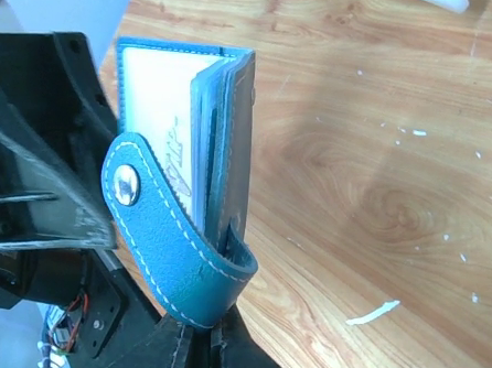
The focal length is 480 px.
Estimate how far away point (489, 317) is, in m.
0.219
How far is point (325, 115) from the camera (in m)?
0.326
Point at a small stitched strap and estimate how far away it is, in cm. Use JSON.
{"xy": [198, 279], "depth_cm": 10.2}
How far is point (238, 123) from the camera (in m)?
0.114
